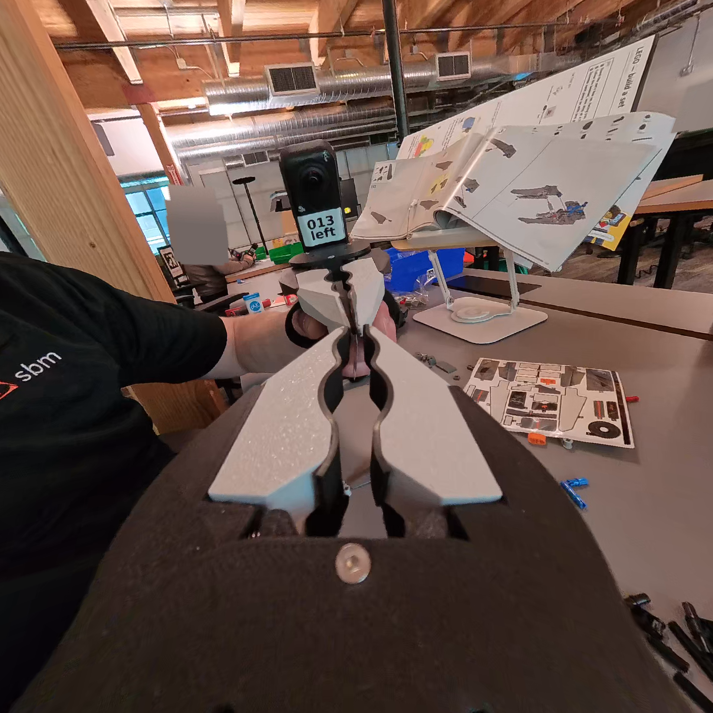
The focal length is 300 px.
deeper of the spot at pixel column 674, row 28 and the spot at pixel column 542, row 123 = spot at pixel column 674, row 28
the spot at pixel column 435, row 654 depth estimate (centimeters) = 4.0
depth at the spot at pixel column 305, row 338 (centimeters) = 33.3
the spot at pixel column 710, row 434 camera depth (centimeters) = 26.8
